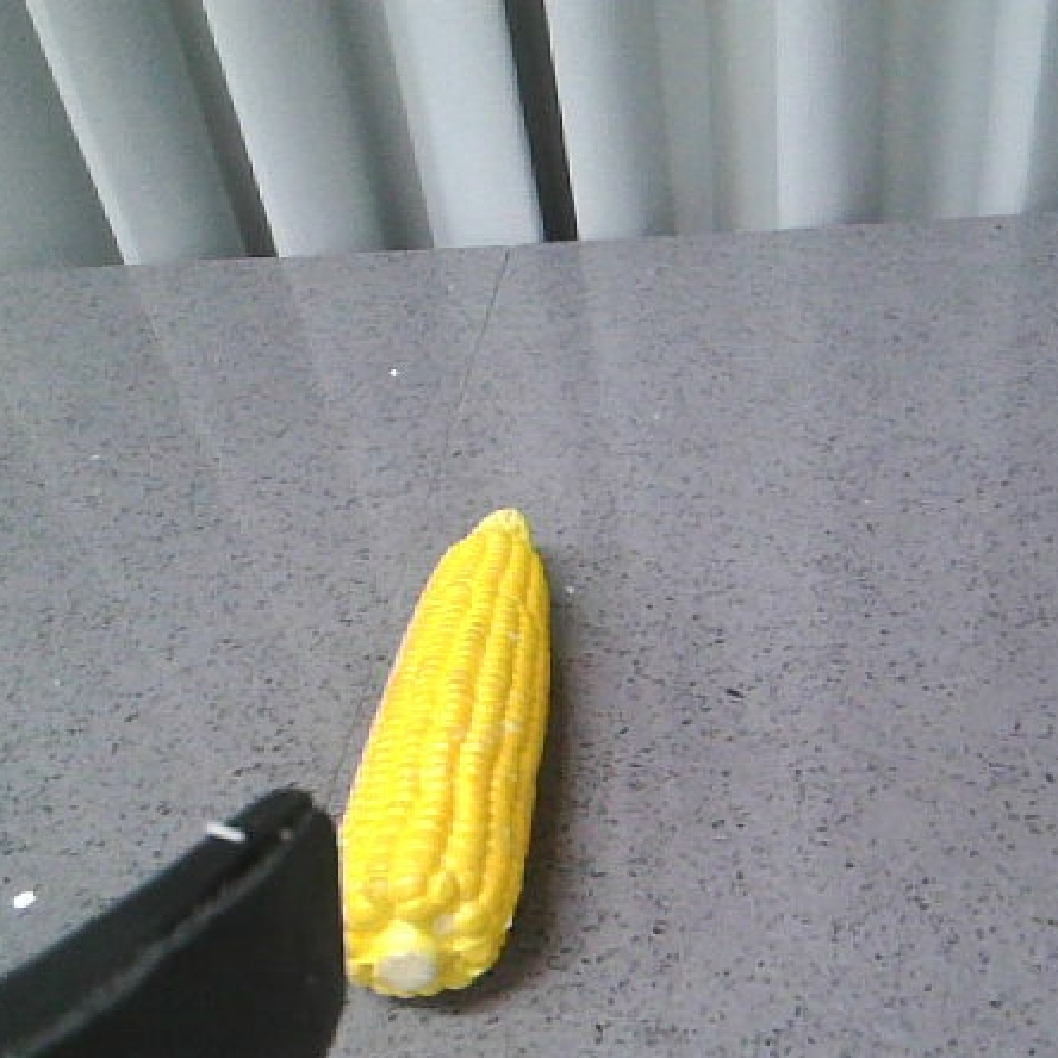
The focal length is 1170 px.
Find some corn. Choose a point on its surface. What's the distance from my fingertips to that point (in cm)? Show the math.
Where the fingertips would meet: at (734, 866), depth: about 11.7 cm
Corn: at (453, 751), depth: about 30.3 cm
Forward = object depth - fingertip depth = 30.3 - 11.7 = 18.6 cm
Right of the fingertips: about -6.8 cm
Down from the fingertips: about 2.1 cm
Total distance = sqrt(forward^2 + right^2 + down^2) = sqrt(18.6^2 + (-6.8)^2 + 2.1^2) = 19.9 cm
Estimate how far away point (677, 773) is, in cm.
35.6
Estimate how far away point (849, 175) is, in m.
0.653
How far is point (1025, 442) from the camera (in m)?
0.480
